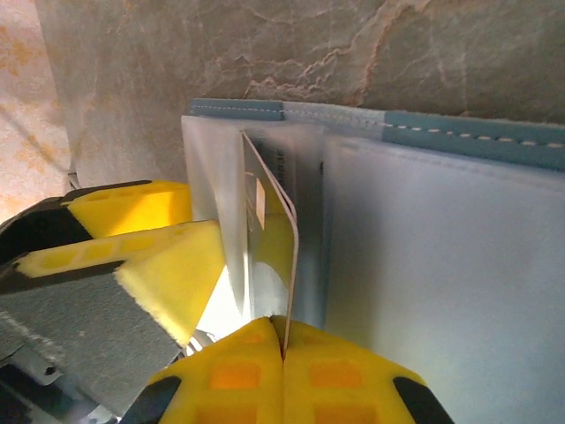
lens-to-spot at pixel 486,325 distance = 63 millimeters
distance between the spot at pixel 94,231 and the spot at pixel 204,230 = 65 millimeters
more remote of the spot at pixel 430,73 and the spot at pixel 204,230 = the spot at pixel 204,230
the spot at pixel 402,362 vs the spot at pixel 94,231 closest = the spot at pixel 402,362
